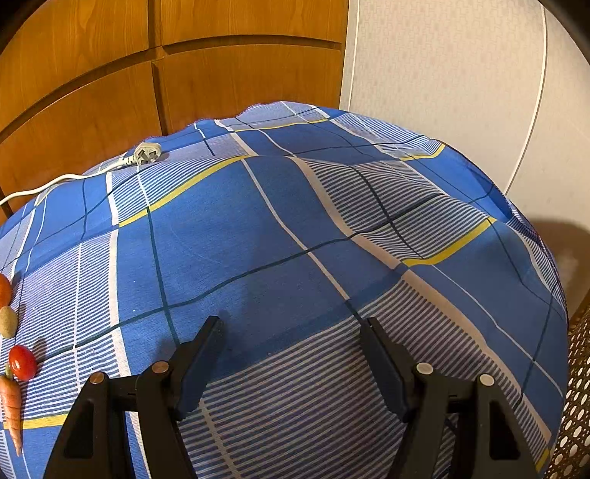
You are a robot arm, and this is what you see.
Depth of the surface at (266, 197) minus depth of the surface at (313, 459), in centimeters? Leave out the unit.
11.8
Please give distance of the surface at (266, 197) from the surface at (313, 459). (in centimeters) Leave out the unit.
17.6
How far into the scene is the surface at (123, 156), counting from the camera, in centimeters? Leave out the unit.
28.2
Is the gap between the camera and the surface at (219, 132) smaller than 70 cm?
yes
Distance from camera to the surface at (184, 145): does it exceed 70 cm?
no
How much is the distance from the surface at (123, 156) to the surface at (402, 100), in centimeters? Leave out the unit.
50.9
